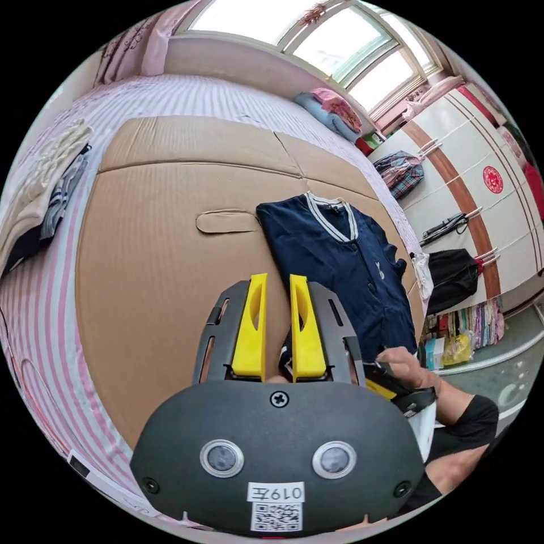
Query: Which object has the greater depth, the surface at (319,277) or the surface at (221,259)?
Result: surface at (319,277)
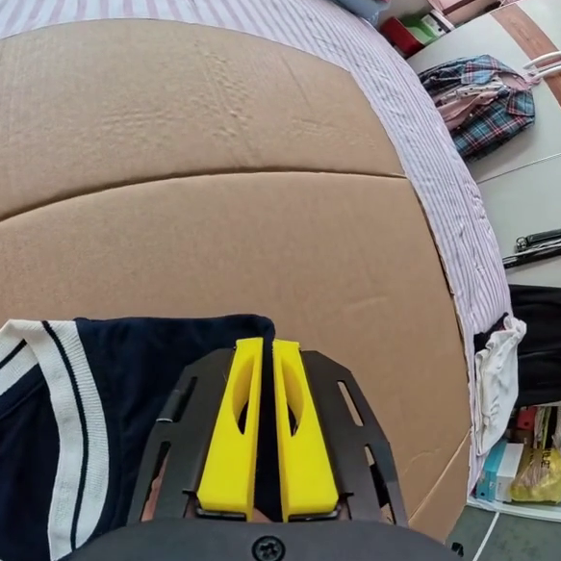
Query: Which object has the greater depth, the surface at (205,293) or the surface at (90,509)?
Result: surface at (205,293)
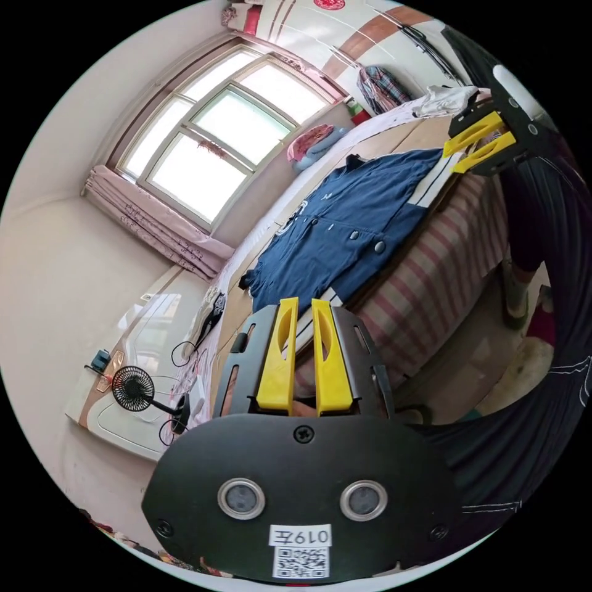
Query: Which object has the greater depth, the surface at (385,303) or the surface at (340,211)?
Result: surface at (340,211)
